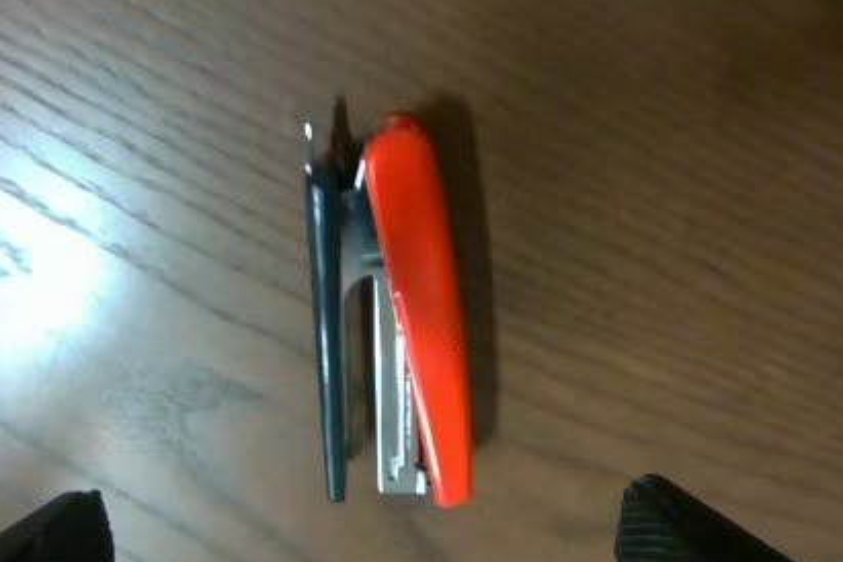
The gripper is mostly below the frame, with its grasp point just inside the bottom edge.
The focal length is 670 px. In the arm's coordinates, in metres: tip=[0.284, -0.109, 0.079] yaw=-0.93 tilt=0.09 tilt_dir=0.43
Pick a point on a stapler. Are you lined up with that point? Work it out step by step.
Stapler: at (411, 310)
Going straight down, the gripper lands at: (350, 331)
Gap right in the picture: about 0.014 m
Gap up in the picture: about 0.008 m
Picture right, in the arm's axes = (cos(yaw), sin(yaw)) = (cos(-0.93), sin(-0.93)) = (0.598, -0.802)
Picture up, in the arm's axes = (-sin(yaw), cos(yaw)) = (0.802, 0.598)
Move = gap right * picture right + gap up * picture up = 0.014 * (0.598, -0.802) + 0.008 * (0.802, 0.598) = (0.015, -0.006) m
Goal = tip + move = (0.284, -0.109) + (0.015, -0.006) = (0.299, -0.115) m
Length of the move = sqrt(0.015^2 + (-0.006)^2) = 0.016 m
Lined up (within 0.02 m)? 0.016 < 0.02, so yes
